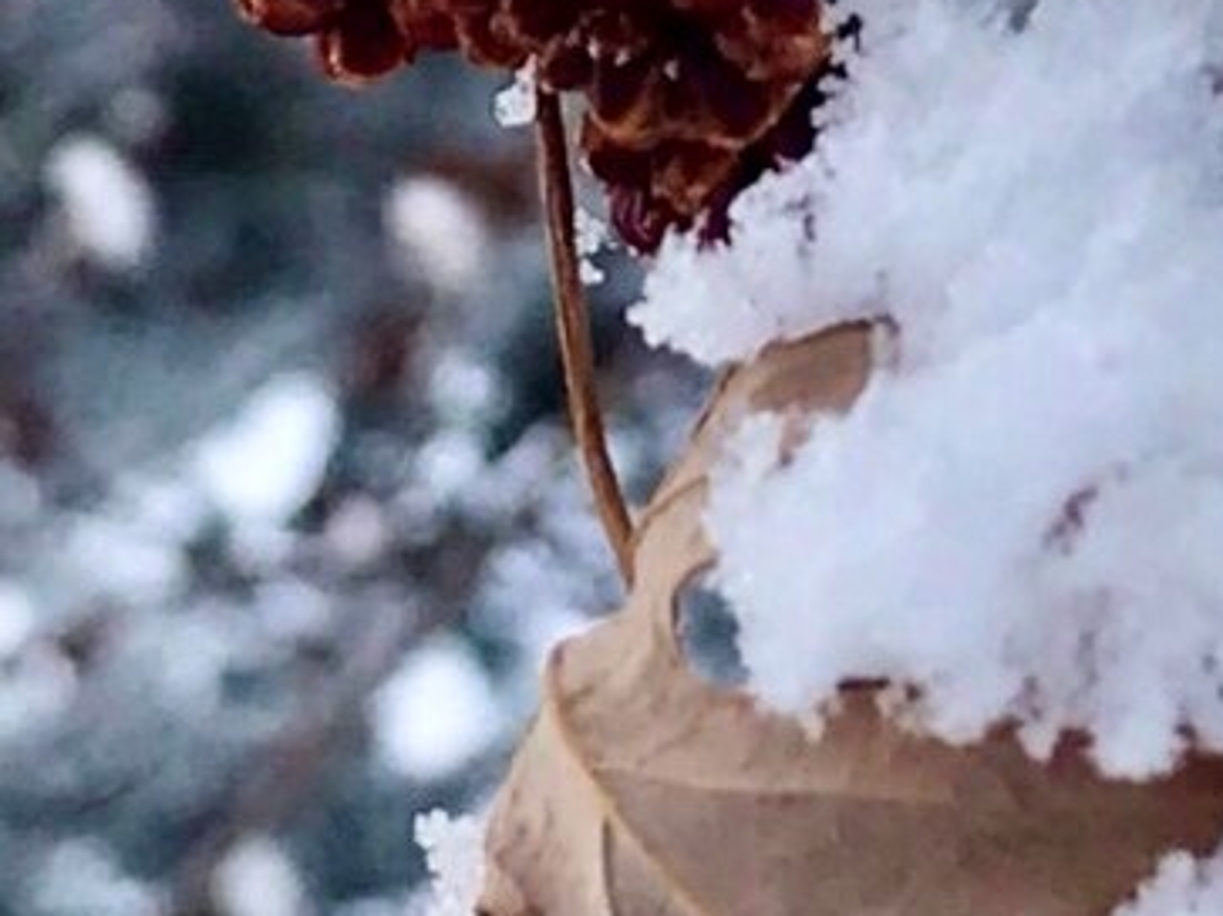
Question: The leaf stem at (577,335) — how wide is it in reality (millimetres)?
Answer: 1 mm

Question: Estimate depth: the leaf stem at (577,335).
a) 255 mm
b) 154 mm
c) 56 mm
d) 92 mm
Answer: b) 154 mm

